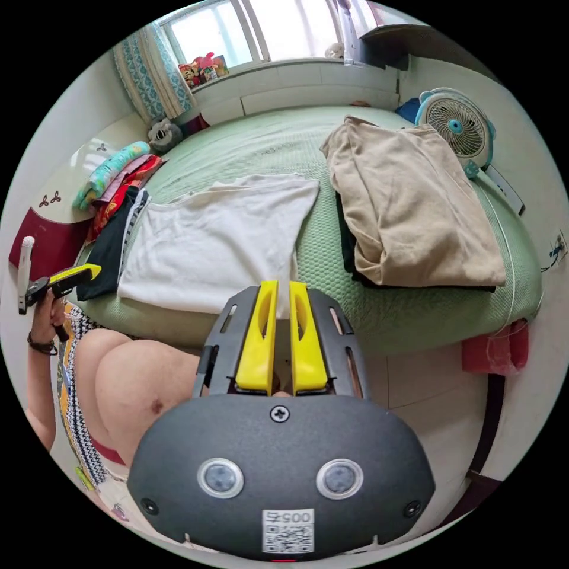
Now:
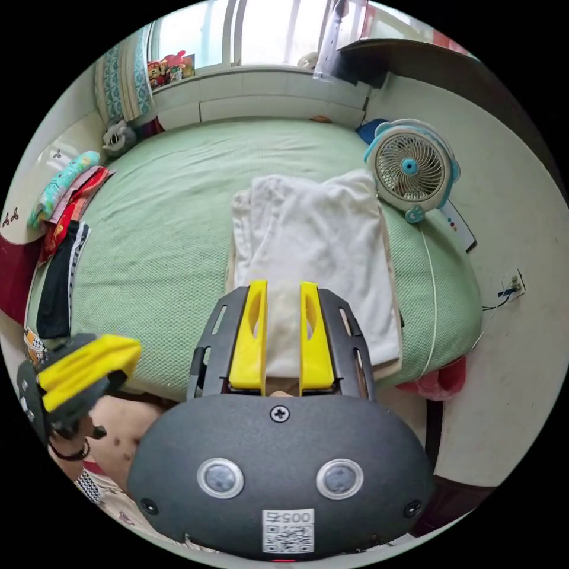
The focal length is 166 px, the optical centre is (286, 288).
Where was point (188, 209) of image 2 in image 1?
[263, 161]
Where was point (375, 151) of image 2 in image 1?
[424, 115]
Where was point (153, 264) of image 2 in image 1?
[232, 200]
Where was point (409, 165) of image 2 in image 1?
[455, 124]
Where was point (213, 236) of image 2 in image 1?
[296, 174]
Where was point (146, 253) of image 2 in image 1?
[222, 195]
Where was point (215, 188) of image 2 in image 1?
[286, 147]
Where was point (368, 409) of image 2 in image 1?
on the gripper
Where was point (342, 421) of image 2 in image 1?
on the gripper
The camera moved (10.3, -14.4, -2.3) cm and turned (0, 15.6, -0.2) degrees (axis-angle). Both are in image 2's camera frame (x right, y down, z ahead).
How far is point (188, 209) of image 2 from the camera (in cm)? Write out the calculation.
Match in image 1: (263, 161)
Lens distortion: too large to triangulate
Estimated depth ≈ 38.3 cm
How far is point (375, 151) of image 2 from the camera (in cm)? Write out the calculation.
Match in image 1: (424, 115)
Lens distortion: too large to triangulate
Estimated depth ≈ 36.8 cm
